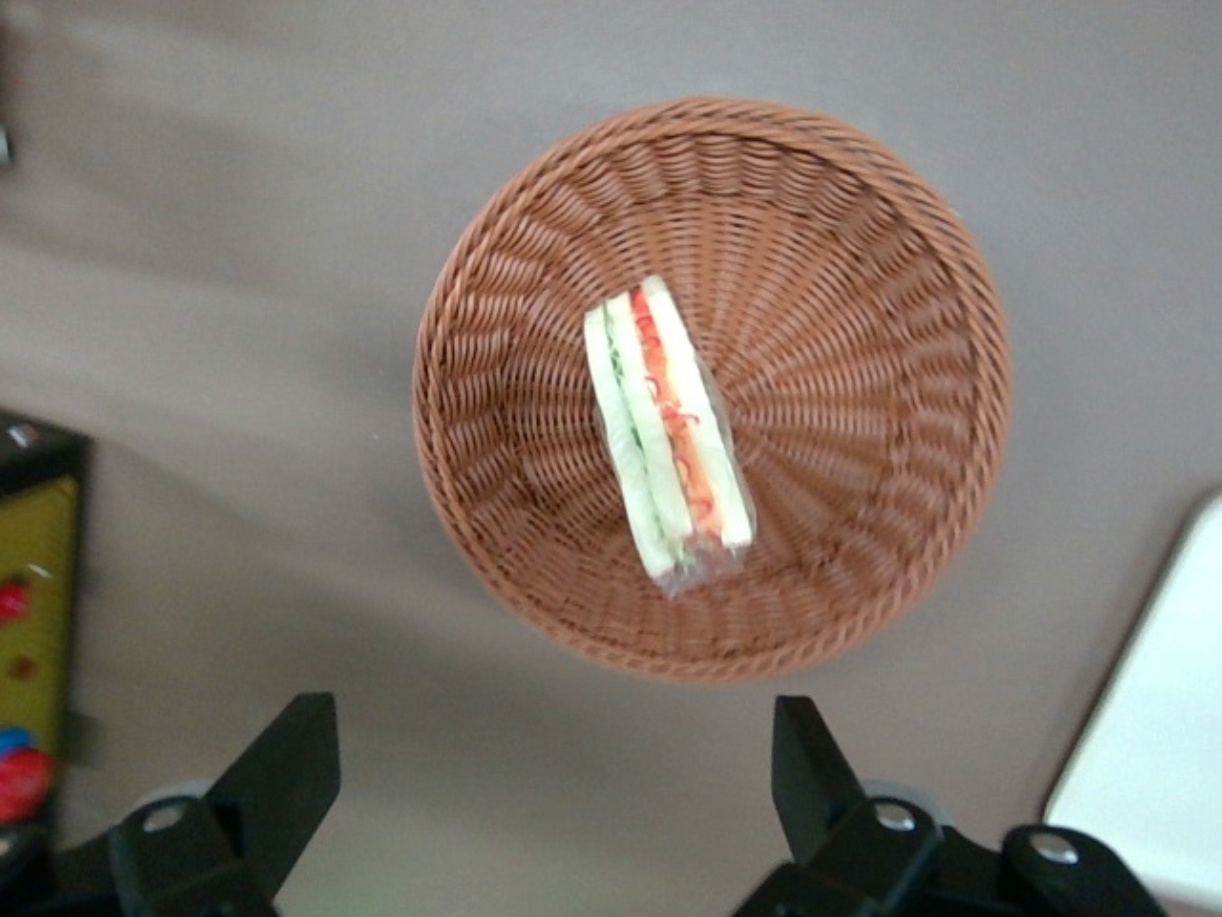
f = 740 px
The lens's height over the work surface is four hundred fifteen millimetres.
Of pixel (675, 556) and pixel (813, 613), pixel (813, 613) is lower.
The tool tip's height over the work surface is two hundred seventy-three millimetres.
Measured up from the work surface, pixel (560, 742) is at zero millimetres.
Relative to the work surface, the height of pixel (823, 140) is fifty-eight millimetres.
